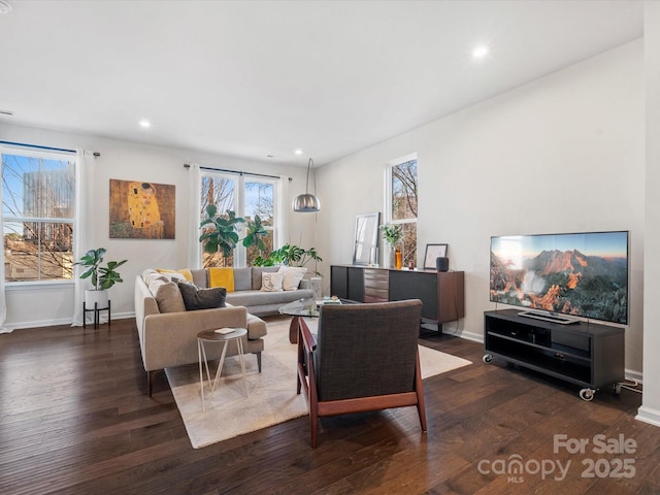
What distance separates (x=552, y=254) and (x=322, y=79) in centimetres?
289

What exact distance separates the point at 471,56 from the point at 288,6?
1764 mm

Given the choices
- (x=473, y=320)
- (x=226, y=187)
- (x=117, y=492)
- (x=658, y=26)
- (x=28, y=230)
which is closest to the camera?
(x=117, y=492)

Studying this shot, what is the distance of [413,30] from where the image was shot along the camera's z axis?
2.73 meters

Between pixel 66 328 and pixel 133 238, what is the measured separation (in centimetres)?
164

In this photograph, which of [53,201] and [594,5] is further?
[53,201]

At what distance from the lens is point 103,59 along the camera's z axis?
123 inches

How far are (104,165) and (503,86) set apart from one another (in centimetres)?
595

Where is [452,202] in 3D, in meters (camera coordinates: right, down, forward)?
(1.67, -0.61, 4.47)

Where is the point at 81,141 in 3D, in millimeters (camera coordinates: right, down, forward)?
(-3976, -1695, 5258)

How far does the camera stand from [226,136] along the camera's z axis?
5348 millimetres

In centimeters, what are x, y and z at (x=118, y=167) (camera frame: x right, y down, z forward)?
(-356, -134, 551)

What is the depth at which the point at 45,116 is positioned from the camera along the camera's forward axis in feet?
14.8

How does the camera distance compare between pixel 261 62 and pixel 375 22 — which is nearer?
pixel 375 22

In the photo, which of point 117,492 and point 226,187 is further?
point 226,187

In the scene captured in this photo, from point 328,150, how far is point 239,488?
5453mm

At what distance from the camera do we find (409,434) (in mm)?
2053

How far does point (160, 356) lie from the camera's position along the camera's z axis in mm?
2641

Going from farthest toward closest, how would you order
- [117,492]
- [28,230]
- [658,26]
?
[28,230] > [658,26] > [117,492]

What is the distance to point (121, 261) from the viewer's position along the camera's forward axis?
5543 millimetres

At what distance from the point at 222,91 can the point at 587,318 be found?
4.30 meters

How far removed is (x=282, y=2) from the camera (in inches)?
95.2

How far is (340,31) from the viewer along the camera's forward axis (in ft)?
9.02
